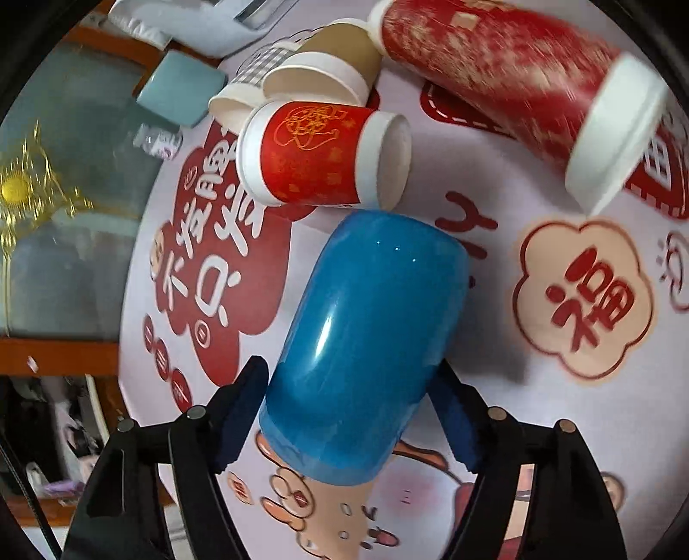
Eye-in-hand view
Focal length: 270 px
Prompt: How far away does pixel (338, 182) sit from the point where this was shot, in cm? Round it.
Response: 11

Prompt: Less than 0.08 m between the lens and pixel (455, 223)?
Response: no

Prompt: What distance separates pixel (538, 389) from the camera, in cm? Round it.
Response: 10

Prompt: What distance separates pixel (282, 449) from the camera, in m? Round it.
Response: 0.10

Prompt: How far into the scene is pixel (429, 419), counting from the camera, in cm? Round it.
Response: 13

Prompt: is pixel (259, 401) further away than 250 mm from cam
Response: no

